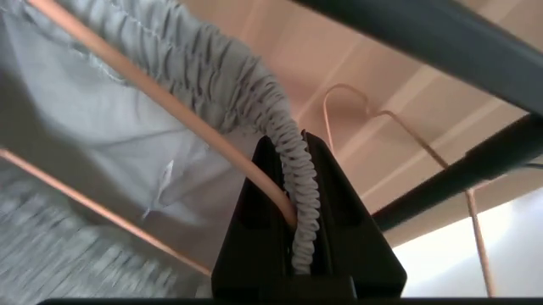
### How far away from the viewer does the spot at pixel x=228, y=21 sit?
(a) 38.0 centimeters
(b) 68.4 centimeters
(a) 38.0 centimeters

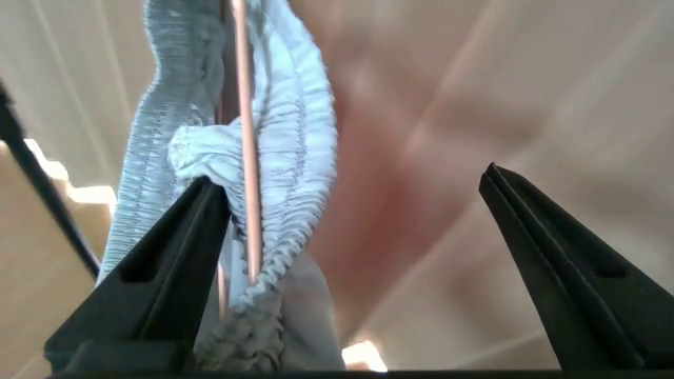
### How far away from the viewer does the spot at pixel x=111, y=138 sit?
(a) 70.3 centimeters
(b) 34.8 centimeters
(a) 70.3 centimeters

